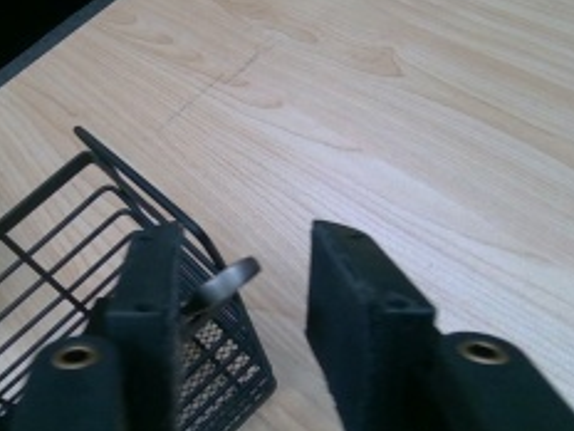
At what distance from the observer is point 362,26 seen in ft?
1.252

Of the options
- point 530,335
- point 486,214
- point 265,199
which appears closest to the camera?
point 530,335

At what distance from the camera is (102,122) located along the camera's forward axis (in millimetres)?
366

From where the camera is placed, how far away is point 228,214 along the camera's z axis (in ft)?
1.019

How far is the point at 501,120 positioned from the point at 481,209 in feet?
0.202

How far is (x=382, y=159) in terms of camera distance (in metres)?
0.318

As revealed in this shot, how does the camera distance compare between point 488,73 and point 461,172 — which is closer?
point 461,172

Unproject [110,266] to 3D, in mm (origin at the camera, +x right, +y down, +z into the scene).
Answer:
(-105, 30, 306)

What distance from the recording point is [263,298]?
0.280 meters

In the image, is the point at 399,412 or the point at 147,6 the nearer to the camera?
the point at 399,412

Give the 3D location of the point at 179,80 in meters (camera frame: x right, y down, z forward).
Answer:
(-0.077, -0.096, 0.378)

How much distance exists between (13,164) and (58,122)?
44mm

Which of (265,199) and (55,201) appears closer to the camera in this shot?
(265,199)

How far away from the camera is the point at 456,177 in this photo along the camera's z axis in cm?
30.6

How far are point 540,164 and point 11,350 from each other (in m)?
0.305

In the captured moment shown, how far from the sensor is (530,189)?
297 mm

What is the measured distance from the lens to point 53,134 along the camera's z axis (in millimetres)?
367

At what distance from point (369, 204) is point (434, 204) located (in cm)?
3.3

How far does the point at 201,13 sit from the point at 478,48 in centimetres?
20.0

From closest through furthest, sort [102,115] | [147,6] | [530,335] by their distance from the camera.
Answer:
[530,335], [102,115], [147,6]

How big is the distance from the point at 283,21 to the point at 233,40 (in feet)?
0.125

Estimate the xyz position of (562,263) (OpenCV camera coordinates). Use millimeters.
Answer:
(127, 23, 274)

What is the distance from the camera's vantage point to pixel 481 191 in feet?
0.983
